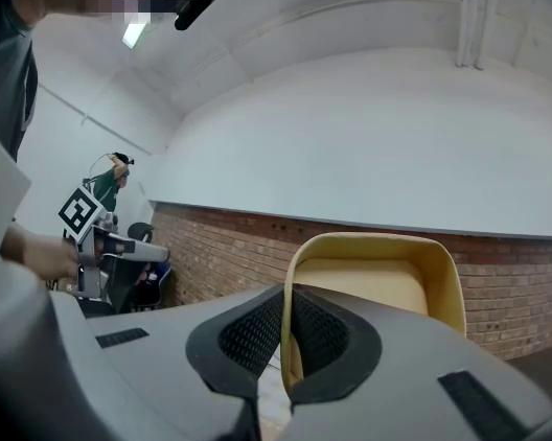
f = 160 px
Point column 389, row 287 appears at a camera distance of 13 centimeters.
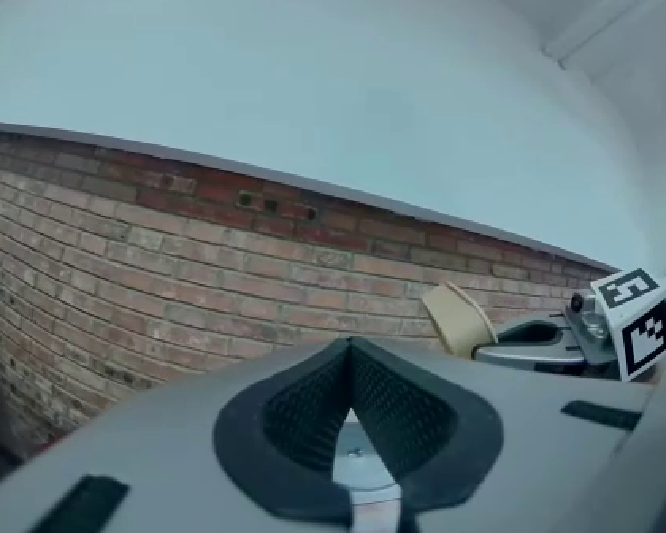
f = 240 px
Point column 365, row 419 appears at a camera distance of 10 centimeters.
